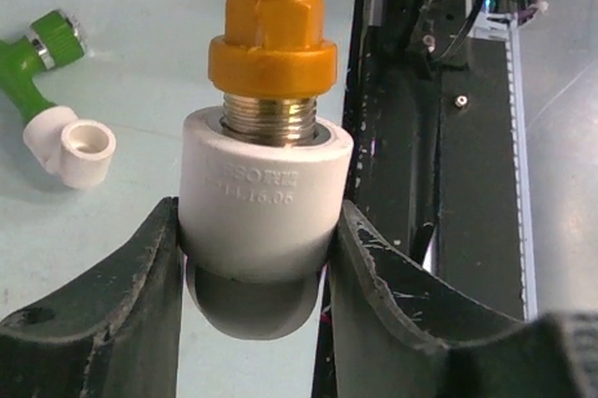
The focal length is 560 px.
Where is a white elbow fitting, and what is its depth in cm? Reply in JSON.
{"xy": [71, 142], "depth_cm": 35.1}
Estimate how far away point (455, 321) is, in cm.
7.2
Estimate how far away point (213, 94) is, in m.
0.424
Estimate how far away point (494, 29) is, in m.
0.474
